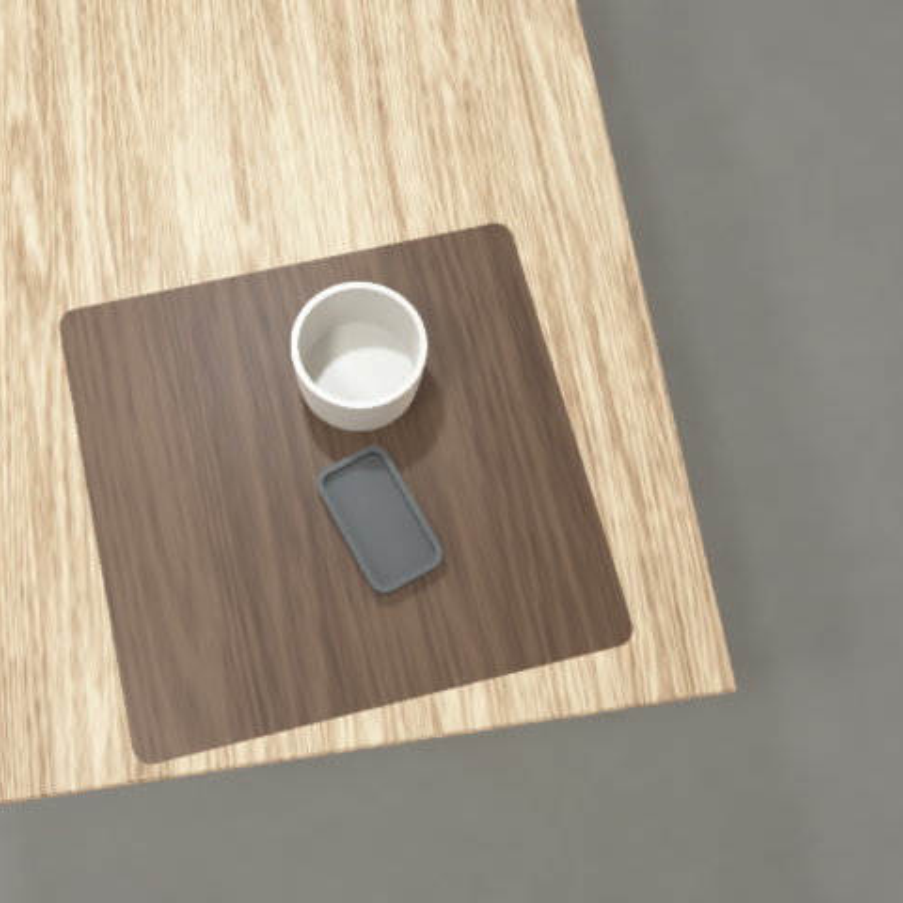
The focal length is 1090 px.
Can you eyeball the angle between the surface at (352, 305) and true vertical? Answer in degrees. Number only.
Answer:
2
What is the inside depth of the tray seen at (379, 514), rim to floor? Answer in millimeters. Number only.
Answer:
8
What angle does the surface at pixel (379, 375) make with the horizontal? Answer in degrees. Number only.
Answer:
0
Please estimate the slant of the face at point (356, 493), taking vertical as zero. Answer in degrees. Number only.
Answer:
90
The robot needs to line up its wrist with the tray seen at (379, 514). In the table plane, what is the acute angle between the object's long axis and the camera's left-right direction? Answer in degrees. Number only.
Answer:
60
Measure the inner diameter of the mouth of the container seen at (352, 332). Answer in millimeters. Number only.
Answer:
86
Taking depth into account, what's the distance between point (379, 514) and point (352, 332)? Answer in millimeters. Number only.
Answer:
143
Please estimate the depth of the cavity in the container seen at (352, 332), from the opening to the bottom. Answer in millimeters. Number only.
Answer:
56
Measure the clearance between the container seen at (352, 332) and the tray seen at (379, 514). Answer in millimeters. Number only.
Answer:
15
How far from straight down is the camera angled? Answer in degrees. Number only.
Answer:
18
